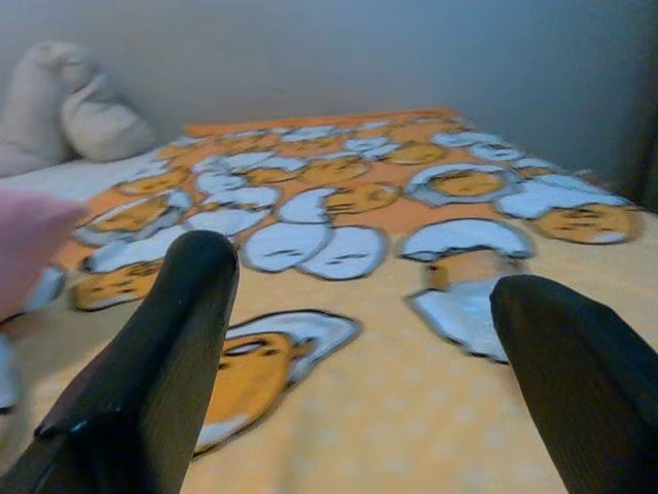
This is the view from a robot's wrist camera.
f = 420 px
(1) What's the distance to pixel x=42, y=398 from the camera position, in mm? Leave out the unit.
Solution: 324
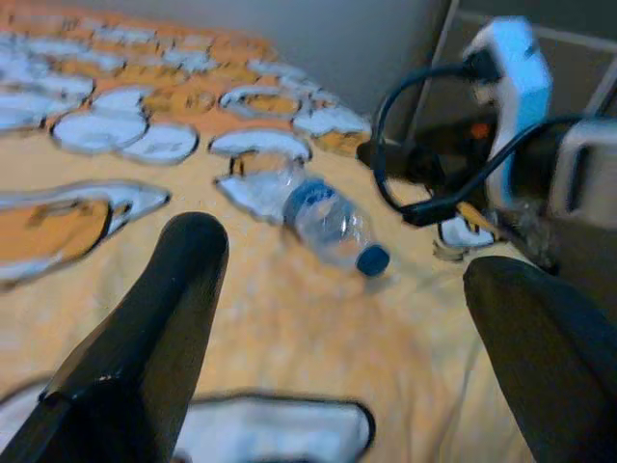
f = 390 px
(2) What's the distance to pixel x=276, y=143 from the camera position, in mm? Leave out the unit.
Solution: 587
